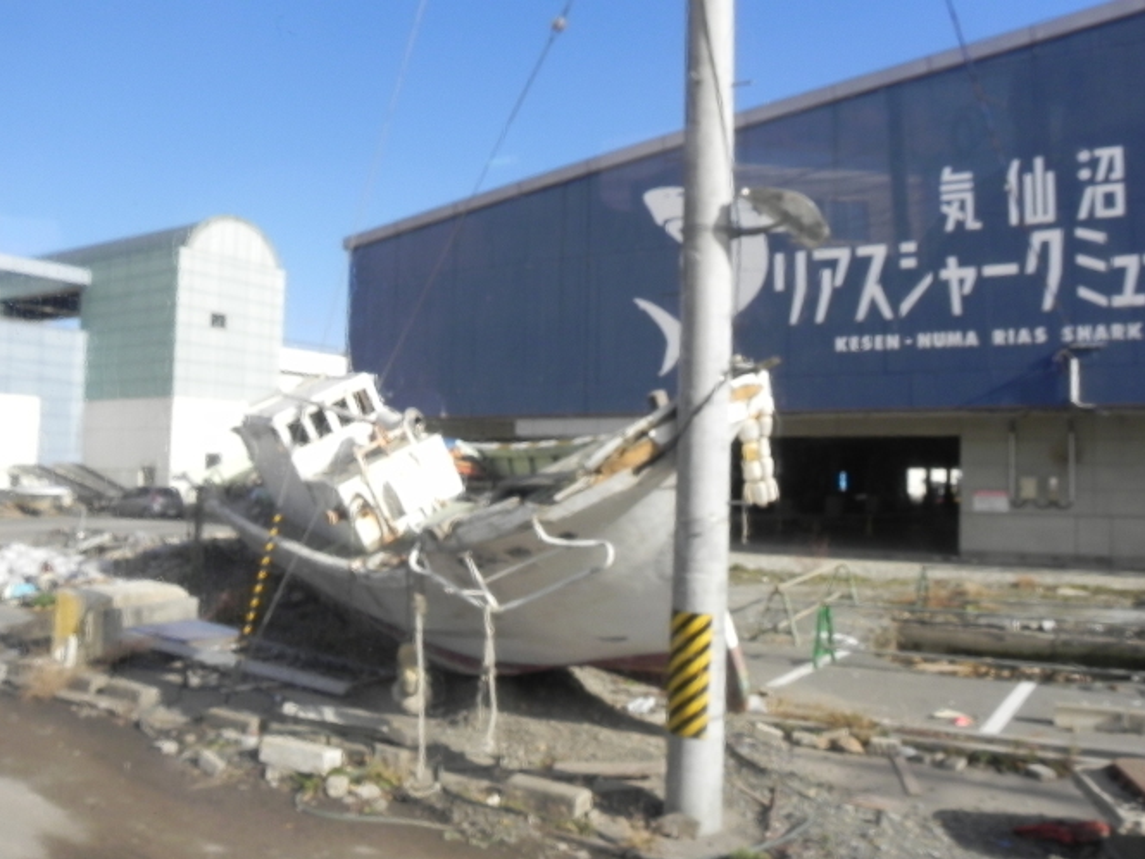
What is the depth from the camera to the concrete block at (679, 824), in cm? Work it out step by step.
Edges: (652, 827), (700, 827)
Actual span parallel to the image plane: about 28.6 cm
Apparent span = 700 - 652 = 48 px
Focal length: about 1050 px
Distance from the camera = focal length * actual span / apparent span = 1050 * 28.6 / 48 = 625.6 cm
